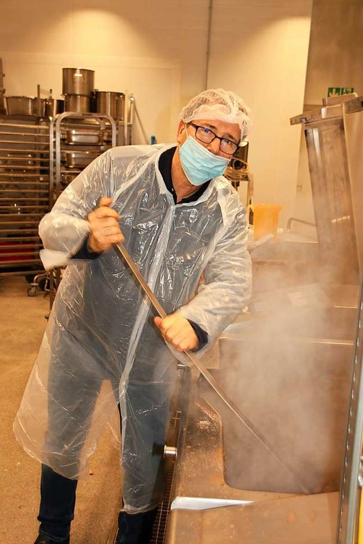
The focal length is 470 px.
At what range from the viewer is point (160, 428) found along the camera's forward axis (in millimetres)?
1357

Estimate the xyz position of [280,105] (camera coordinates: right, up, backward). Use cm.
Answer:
(100, 170, -476)

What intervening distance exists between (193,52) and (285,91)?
41.0 inches

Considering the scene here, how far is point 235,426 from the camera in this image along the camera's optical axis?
47.2 inches

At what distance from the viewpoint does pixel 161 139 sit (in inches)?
198

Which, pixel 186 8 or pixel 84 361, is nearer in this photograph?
pixel 84 361

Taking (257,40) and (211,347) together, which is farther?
(257,40)

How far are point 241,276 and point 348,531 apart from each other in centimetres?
79

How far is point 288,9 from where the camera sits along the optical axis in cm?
464

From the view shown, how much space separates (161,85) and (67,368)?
13.9 feet

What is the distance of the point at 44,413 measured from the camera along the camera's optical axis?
1373mm

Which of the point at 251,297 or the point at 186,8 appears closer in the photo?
the point at 251,297

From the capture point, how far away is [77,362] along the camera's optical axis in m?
1.31

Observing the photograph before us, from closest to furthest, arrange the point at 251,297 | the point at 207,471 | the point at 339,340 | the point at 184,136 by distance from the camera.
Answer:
the point at 207,471, the point at 184,136, the point at 339,340, the point at 251,297

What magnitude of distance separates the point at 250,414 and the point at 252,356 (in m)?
0.22

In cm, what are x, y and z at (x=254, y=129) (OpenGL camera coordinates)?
(73, 144, -474)

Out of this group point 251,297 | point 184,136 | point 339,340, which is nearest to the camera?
point 184,136

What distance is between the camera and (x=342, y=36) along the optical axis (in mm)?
4931

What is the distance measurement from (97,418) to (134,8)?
459cm

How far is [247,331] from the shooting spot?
1557 millimetres

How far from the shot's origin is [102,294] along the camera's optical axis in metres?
1.26

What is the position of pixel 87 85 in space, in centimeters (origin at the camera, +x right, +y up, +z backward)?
(-87, 173, -434)

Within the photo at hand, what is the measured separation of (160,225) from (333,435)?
735 mm
